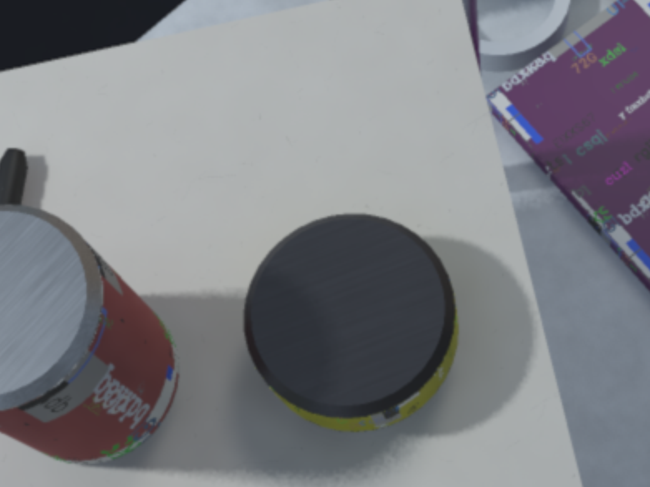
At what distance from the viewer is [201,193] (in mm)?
551

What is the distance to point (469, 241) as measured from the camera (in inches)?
20.67

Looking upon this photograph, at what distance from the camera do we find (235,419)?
0.513 meters

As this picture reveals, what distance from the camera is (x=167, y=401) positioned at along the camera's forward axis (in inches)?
20.00

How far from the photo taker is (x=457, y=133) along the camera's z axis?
543 millimetres

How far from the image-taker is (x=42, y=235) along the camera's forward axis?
43.2cm

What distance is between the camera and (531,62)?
0.827 meters

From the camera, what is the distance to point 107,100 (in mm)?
574

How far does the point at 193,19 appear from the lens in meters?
0.881
